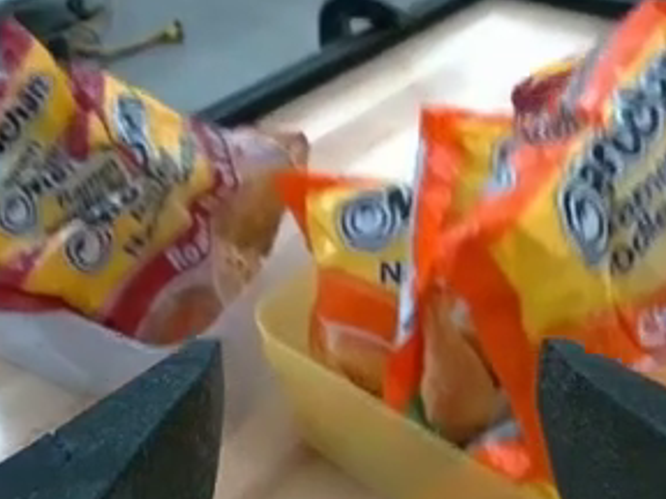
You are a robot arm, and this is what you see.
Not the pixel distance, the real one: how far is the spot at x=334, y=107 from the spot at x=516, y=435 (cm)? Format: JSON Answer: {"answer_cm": 35.7}
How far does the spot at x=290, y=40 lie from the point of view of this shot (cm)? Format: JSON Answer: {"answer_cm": 273.1}
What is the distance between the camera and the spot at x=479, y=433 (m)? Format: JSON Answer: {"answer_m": 0.243}
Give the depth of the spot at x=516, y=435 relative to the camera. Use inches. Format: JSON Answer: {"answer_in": 9.1}
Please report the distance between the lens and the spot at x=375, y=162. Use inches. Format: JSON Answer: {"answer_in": 19.0}
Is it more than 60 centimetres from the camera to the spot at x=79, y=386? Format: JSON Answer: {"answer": false}
